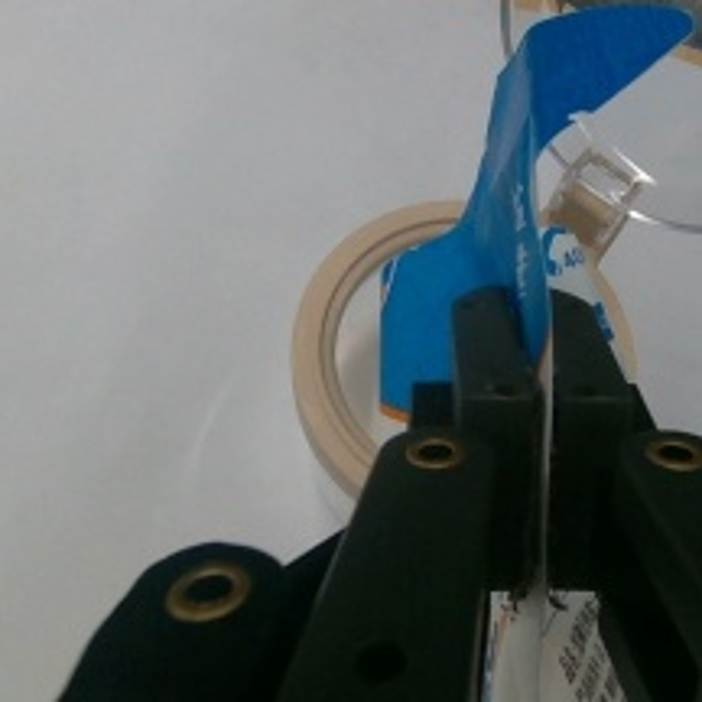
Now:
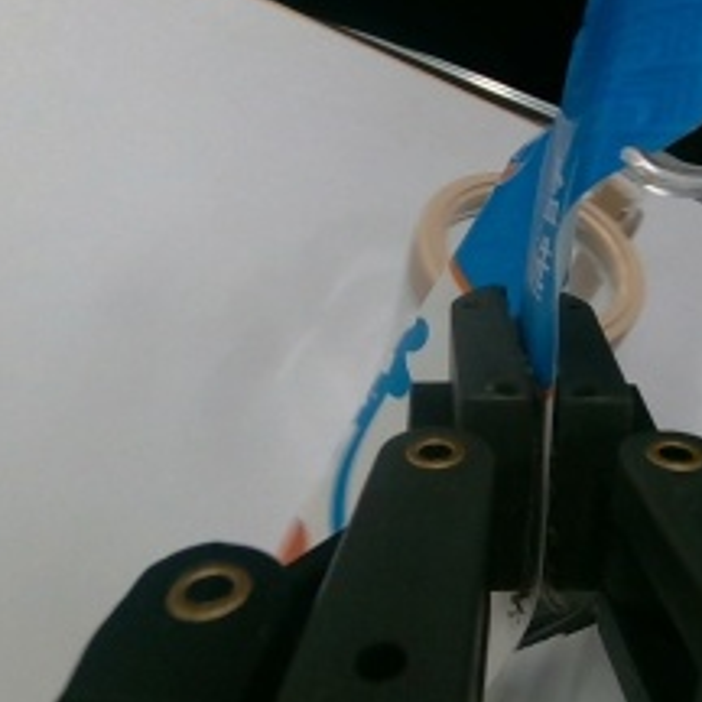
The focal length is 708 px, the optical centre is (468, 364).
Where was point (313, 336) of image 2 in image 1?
[225, 390]
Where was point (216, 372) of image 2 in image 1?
[109, 470]
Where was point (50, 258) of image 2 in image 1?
out of view
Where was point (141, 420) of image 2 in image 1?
[28, 559]
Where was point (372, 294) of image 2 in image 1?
[293, 309]
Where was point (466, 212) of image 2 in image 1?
[367, 278]
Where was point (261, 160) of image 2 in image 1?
[121, 132]
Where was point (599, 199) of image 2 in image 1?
[563, 210]
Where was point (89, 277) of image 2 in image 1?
out of view
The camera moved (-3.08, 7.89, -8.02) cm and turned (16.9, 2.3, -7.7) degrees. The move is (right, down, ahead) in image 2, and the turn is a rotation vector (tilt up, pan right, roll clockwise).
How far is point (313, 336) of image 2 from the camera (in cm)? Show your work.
In image 1: (225, 390)
Lens distortion: small
Corrected for the turn = (225, 390) rotated by (-16.9, -2.3, 7.7) degrees = (164, 571)
Shift in y = 571 - 336 = 235 px
Pixels from centre = 571 - 364 = 207 px
Depth = (focal length · move down - pixels from centre · move ahead) / shift = (708 · 7.89 - 207 · (-8.02)) / 235 = (5586.12 - (-1660.14)) / 235 = 7246.26 / 235 = 30.8 cm
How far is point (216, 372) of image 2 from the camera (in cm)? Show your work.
In image 1: (109, 470)
Lens distortion: small
Corrected for the turn = (109, 470) rotated by (-16.9, -2.3, 7.7) degrees = (13, 646)
Shift in y = 646 - 372 = 274 px
Pixels from centre = 646 - 364 = 282 px
Depth = (focal length · move down - pixels from centre · move ahead) / shift = (708 · 7.89 - 282 · (-8.02)) / 274 = (5586.12 - (-2261.64)) / 274 = 7847.76 / 274 = 28.6 cm
